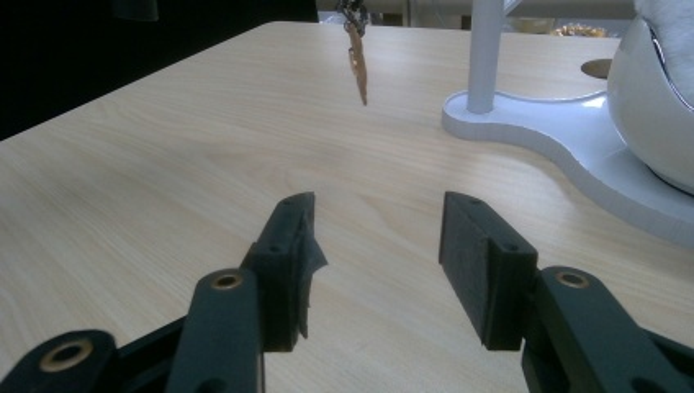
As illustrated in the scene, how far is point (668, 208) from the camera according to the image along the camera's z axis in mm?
180

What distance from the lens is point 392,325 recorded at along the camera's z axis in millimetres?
173

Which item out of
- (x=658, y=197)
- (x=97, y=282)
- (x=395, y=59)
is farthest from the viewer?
(x=395, y=59)

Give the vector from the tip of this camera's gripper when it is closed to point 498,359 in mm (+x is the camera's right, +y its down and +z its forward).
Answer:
(57, 64, 41)

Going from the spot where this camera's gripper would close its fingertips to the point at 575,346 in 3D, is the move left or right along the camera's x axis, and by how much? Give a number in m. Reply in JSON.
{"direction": "right", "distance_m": 0.026}

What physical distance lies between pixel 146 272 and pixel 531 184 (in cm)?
25.4

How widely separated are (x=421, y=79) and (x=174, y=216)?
0.271 m

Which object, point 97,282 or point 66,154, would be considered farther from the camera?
point 66,154

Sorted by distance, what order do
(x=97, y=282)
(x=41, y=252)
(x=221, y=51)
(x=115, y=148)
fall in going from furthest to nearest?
1. (x=221, y=51)
2. (x=115, y=148)
3. (x=41, y=252)
4. (x=97, y=282)

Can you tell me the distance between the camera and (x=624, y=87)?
180 millimetres

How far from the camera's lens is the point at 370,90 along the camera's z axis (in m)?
0.370

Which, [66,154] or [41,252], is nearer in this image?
[41,252]

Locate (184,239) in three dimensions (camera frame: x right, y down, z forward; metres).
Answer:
(-0.111, 0.030, 0.243)

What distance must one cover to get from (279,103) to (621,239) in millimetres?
318

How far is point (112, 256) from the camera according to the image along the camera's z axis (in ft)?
0.795

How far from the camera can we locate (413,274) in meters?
0.193

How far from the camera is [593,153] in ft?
0.723

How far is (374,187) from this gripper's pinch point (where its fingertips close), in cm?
14.2

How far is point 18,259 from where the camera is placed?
254 millimetres

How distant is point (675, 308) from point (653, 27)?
5.08 inches

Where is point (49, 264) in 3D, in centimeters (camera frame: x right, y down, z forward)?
(-20.6, 4.7, 24.5)

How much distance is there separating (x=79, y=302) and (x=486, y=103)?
31.1 centimetres

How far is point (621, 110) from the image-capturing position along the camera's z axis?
0.609ft

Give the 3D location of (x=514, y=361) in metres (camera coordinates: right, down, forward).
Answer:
(0.072, 0.071, 0.151)

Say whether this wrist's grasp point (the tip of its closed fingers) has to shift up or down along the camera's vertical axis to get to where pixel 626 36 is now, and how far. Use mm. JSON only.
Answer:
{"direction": "up", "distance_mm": 90}

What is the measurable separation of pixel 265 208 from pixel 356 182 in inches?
2.65

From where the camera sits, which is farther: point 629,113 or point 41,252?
point 41,252
